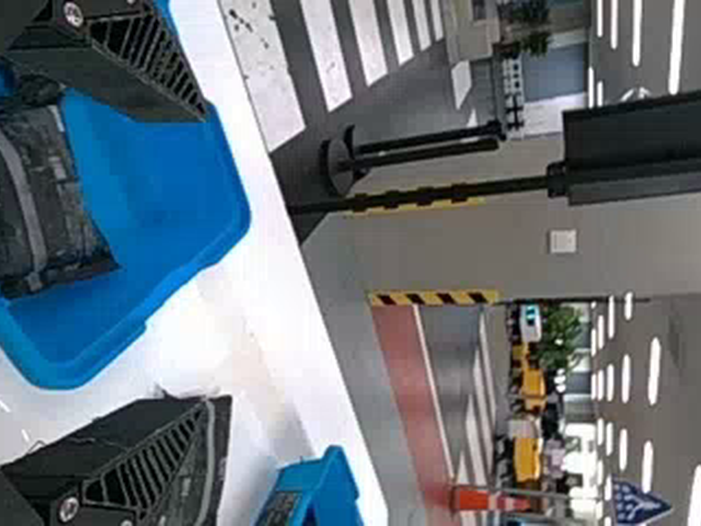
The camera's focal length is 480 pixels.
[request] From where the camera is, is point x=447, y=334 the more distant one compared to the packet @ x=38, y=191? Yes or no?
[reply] Yes
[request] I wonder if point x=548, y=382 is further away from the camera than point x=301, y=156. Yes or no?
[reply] Yes
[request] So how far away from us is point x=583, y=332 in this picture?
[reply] Around 936 cm
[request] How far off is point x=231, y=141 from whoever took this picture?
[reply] Around 55 cm
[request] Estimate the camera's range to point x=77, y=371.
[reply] Around 29 cm
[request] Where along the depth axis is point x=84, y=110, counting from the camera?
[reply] Around 40 cm
